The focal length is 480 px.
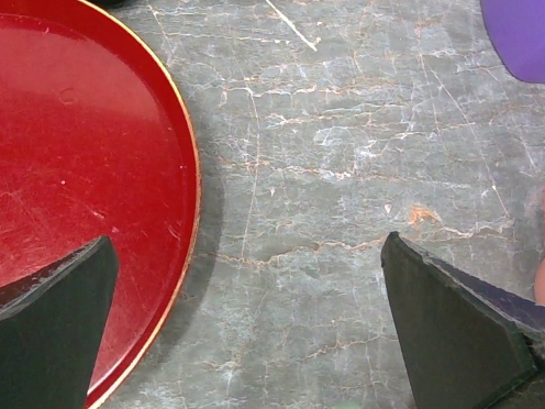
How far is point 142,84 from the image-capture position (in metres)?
0.306

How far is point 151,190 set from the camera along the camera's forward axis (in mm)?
286

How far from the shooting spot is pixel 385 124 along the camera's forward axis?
1.043 ft

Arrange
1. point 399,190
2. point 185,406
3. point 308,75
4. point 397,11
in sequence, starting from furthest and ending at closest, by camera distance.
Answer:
point 397,11 → point 308,75 → point 399,190 → point 185,406

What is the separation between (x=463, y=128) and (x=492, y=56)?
0.216 ft

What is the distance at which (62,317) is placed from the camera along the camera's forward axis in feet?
0.343

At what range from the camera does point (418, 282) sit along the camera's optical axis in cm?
12.2

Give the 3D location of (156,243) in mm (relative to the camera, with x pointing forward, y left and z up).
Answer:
(276, 68, -23)

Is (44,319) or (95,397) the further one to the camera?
(95,397)

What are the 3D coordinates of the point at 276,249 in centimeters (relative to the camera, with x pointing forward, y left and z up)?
(28.5, -0.2, -2.6)

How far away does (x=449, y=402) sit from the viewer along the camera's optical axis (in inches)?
4.06

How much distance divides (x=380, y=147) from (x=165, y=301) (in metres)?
0.166

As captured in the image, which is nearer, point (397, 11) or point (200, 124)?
point (200, 124)

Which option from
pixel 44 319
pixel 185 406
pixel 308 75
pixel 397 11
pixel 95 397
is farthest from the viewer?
pixel 397 11

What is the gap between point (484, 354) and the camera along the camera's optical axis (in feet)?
0.290

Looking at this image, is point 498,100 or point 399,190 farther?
point 498,100

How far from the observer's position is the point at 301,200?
0.971 feet

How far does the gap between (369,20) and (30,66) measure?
23.8cm

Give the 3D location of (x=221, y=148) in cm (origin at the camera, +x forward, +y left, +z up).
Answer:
(30.2, 3.3, 3.6)

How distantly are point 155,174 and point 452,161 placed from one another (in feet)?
0.626

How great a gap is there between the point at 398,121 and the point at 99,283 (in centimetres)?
24.3

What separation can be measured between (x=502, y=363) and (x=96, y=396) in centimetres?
21.1

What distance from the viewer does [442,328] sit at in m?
0.106
